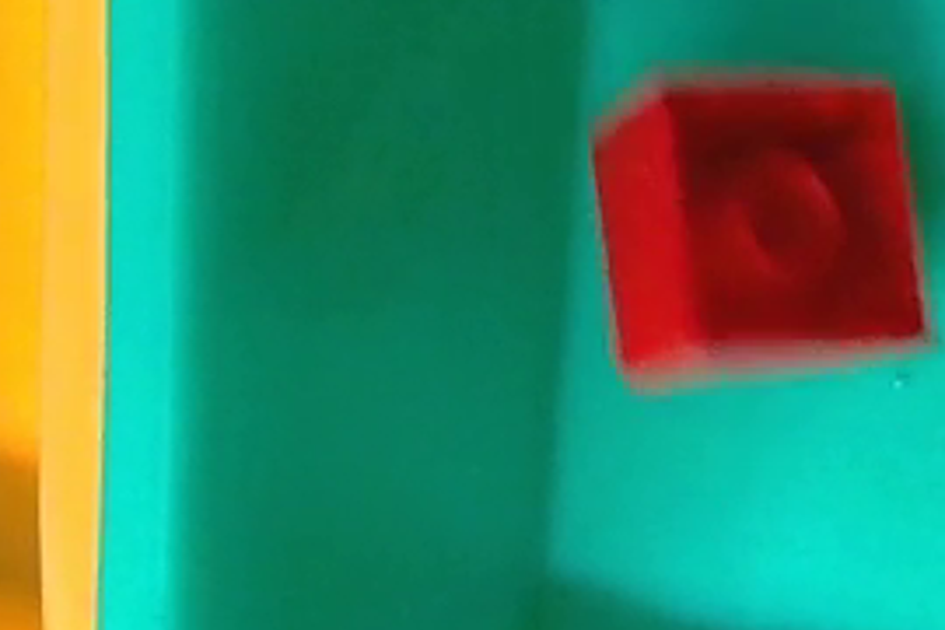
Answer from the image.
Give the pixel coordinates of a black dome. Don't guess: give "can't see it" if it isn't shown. can't see it
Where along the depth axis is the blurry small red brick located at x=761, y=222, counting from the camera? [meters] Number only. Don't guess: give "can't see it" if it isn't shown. 0.143
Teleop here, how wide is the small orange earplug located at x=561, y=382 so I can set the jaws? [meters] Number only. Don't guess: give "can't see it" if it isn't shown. can't see it
